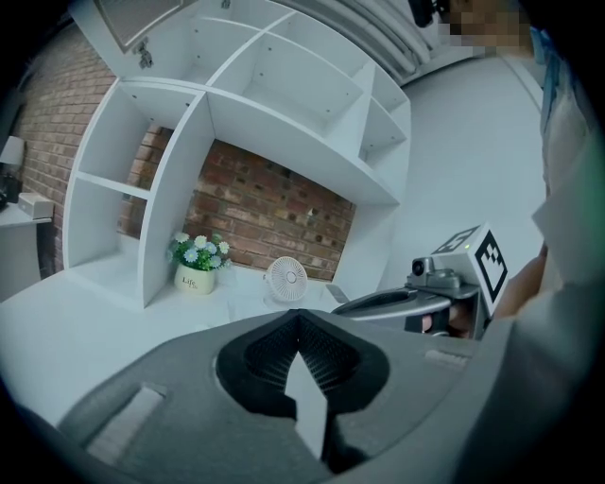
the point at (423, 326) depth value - 8 cm.
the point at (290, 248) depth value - 67 cm.
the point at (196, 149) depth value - 30 cm.
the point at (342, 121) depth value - 44 cm.
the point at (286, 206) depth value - 62 cm.
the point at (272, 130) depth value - 32 cm.
